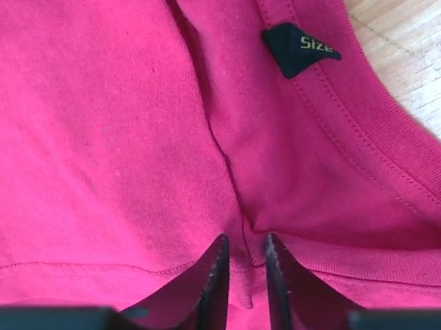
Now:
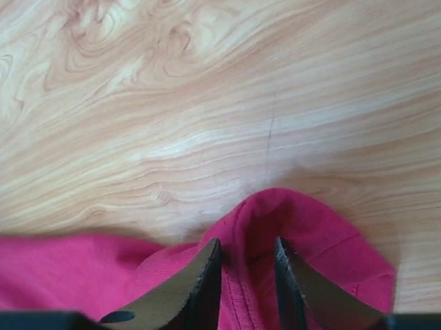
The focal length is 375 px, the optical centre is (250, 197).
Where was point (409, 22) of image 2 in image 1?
out of view
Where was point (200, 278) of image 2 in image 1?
on the gripper
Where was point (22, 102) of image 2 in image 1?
out of view
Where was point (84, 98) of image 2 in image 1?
out of view
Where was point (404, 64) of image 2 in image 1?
out of view
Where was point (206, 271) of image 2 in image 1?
on the gripper
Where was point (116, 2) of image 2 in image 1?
out of view
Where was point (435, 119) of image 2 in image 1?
out of view
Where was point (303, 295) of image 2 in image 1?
on the gripper
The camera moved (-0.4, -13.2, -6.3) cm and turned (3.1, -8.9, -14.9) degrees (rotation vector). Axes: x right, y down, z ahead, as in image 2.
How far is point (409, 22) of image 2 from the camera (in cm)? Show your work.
Same point in image 1: out of view, so can't triangulate
Estimated depth ~ 12.2 cm
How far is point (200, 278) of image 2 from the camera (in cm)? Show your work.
Same point in image 1: it moves with the camera, so can't triangulate
Estimated depth ~ 10.0 cm
